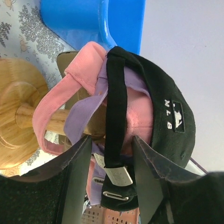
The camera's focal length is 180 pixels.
Q: Can you see whether the point at (101, 211) or the point at (92, 45) is farther from the camera? Reply in plain English.
A: I'd go with the point at (101, 211).
Q: How much distance separates the camera from the point at (141, 108)? Reply in plain English.
A: 6.1 in or so.
Q: Estimate how far from the lens the point at (65, 88) is. Reply in plain English.
A: Estimated at 6.3 in.
Q: Distance from camera: which is greater, the point at (93, 14) or the point at (205, 52)? Reply in plain English.
A: Probably the point at (205, 52).
Q: If I drew a straight line from the point at (93, 14) to the point at (65, 88), how long would it be? Reply in plain English.
A: They're about 6.0 in apart.
